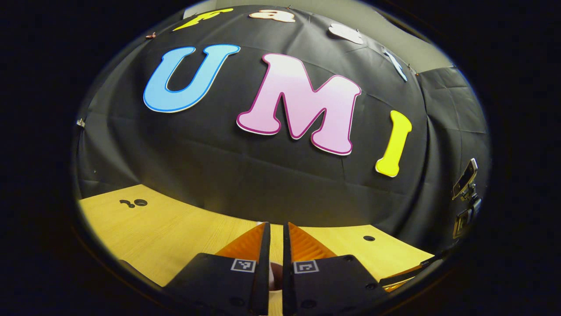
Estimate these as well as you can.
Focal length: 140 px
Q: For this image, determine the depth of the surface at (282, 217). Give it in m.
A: It's roughly 0.424 meters from the lens.
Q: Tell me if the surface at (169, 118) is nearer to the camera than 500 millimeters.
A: yes
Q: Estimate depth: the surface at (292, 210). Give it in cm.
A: Somewhere near 42.0 centimeters.
